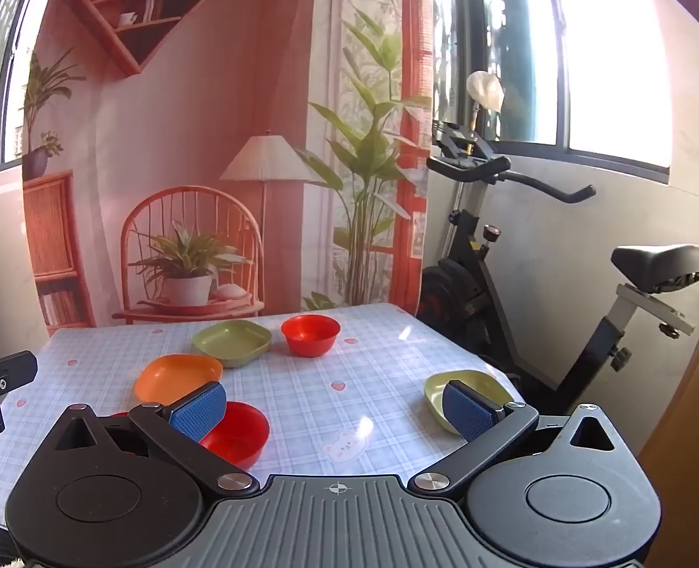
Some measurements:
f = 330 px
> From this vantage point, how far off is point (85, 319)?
0.77 metres
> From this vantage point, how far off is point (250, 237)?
0.88 metres
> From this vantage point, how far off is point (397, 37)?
0.80 metres
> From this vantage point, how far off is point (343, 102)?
0.83 metres
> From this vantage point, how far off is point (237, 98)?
0.73 metres
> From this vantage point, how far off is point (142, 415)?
0.07 metres
